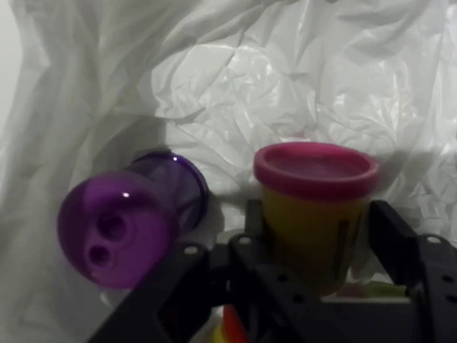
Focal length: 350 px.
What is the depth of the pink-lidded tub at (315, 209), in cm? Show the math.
Physical size ≈ 4.2 cm
Edge pixels: (261, 198), (358, 229)
Apparent size = √((358 − 261)² + (229 − 198)²) = 102 px
Distance = focal length × physical size ÷ apparent size = 350 × 4.2 ÷ 102 = 14.4 cm
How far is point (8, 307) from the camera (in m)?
0.108
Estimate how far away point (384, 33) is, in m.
0.149
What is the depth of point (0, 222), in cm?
10.2
